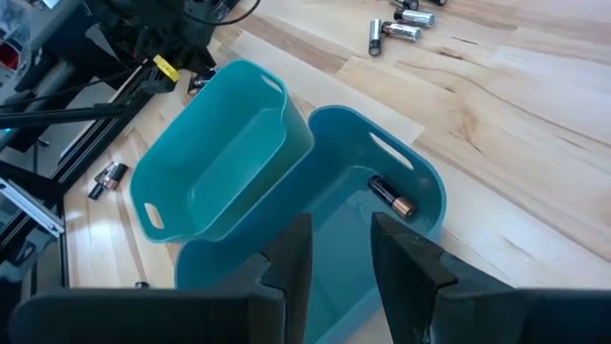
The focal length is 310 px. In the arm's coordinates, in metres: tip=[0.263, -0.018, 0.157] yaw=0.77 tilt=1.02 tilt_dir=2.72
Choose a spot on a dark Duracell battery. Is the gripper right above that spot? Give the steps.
Dark Duracell battery: at (397, 202)
Spot straight below the gripper: (435, 300)
Gap right in the picture ≈ -0.013 m
Gap up in the picture ≈ 0.078 m
Picture right, in the arm's axes = (cos(yaw), sin(yaw)) = (cos(0.77), sin(0.77)) = (0.718, 0.696)
Picture up, in the arm's axes = (-sin(yaw), cos(yaw)) = (-0.696, 0.718)
Move = gap right × picture right + gap up × picture up = -0.013 × (0.718, 0.696) + 0.078 × (-0.696, 0.718) = (-0.064, 0.047) m
Goal = tip + move = (0.263, -0.018) + (-0.064, 0.047) = (0.199, 0.029) m
Distance to move = √((-0.064)² + 0.047²) = 0.079 m
Lined up (within 0.02 m)? 0.079 ≥ 0.02, so no
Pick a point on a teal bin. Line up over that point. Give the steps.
Teal bin: at (227, 148)
Spot straight below the gripper: (435, 300)
Gap right in the picture ≈ -0.225 m
Gap up in the picture ≈ 0.210 m
Picture right, in the arm's axes = (cos(yaw), sin(yaw)) = (cos(0.77), sin(0.77)) = (0.718, 0.696)
Picture up, in the arm's axes = (-sin(yaw), cos(yaw)) = (-0.696, 0.718)
Move = gap right × picture right + gap up × picture up = -0.225 × (0.718, 0.696) + 0.210 × (-0.696, 0.718) = (-0.308, -0.006) m
Goal = tip + move = (0.263, -0.018) + (-0.308, -0.006) = (-0.045, -0.024) m
Distance to move = √((-0.308)² + (-0.006)²) = 0.308 m
Lined up before moving (within 0.02 m)? 0.308 ≥ 0.02, so no
